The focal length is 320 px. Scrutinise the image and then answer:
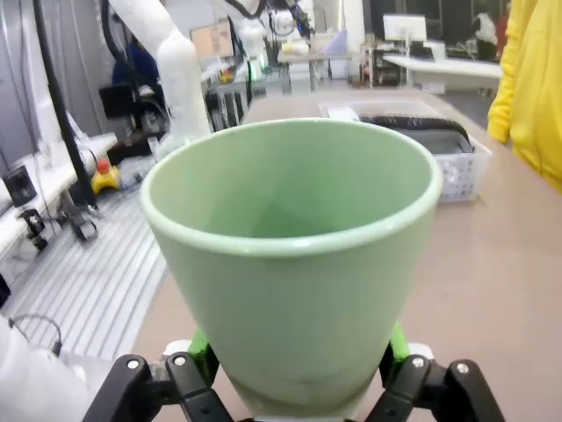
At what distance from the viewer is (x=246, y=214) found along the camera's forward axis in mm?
123

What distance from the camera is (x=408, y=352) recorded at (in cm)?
10.2

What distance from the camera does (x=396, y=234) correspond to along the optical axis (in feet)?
0.184

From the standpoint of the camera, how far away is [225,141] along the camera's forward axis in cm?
10.7

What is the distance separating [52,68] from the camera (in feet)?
1.394

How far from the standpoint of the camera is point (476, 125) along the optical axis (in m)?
0.645

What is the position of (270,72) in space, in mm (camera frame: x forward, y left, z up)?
(2124, 82, 1047)

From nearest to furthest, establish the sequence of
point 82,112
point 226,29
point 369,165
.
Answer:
point 369,165 < point 226,29 < point 82,112

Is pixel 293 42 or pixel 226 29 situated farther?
pixel 226 29

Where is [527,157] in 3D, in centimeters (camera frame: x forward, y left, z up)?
(49.6, -49.6, 12.2)

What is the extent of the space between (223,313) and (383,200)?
0.216 ft

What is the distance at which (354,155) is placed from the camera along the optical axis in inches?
4.23

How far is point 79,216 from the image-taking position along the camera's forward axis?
700 millimetres

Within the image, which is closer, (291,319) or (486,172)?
(291,319)

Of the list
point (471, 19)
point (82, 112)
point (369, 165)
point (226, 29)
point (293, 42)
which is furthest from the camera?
point (471, 19)

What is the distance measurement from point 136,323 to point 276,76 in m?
2.027

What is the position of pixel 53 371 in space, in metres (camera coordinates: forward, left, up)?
(0.276, 0.272, -0.183)

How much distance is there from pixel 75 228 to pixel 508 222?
2.863 ft

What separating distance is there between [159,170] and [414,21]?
4841mm

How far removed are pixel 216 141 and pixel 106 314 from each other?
19.41 inches

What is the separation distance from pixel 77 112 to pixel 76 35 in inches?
40.98

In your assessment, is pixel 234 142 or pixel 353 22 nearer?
pixel 234 142

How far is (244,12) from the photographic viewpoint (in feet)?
2.621
